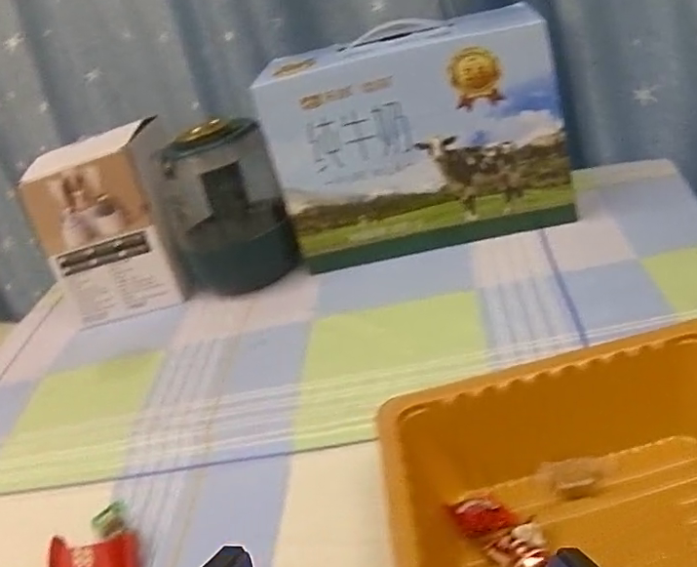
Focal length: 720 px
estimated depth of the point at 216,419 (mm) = 568
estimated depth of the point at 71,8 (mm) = 1026
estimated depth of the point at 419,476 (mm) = 391
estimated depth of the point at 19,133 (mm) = 1190
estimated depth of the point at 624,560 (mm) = 350
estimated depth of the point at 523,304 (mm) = 593
